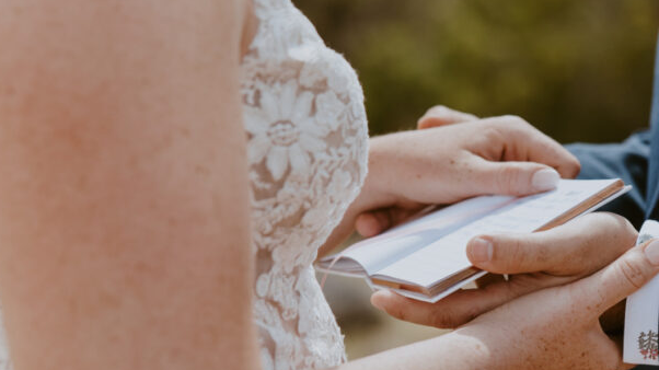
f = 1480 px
**Question:** Please tell me the depth of the white shirt cuff as seen from the camera. [inches]
**Answer:** 39.9 inches

**Question:** Longest visible extent of the vow book (inches)?
**Answer:** 8.4 inches

**Question:** I'd like the distance from the camera to the vow book. [inches]
**Answer:** 40.2 inches

